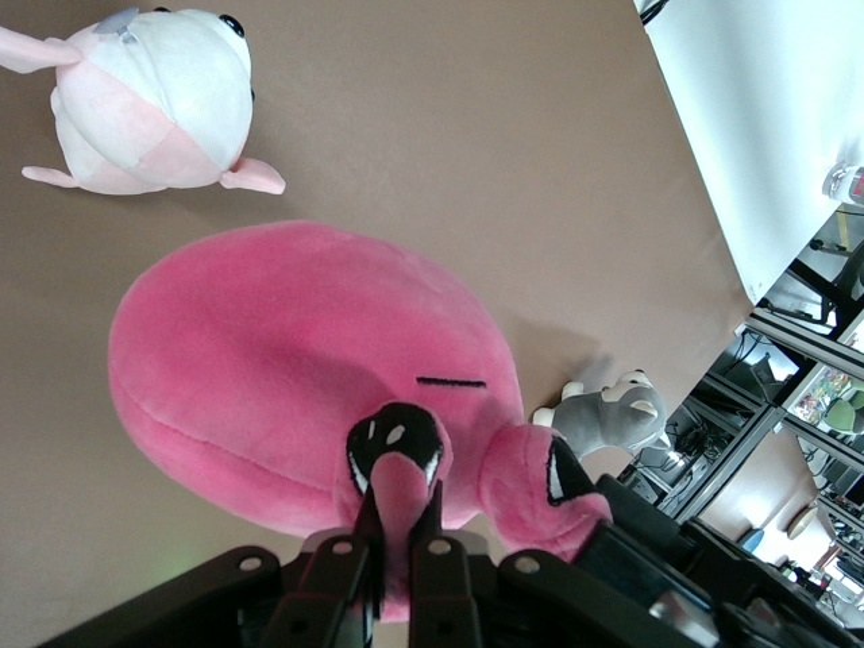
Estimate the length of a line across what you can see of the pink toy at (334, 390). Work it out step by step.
Actual size ≈ 18.1 cm
Edge pixels: (150, 270), (579, 550)
Size in pixels = √((579 − 150)² + (550 − 270)²) = 512 px
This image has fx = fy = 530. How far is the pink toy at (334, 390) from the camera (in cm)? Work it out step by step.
Distance = focal length × actual size / size in pixels = 530 × 18.1 / 512 = 18.7 cm
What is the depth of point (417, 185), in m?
0.580
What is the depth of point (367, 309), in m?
0.193
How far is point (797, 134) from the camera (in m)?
0.926
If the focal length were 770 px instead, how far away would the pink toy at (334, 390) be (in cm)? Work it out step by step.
Distance = focal length × actual size / size in pixels = 770 × 18.1 / 512 = 27.2 cm
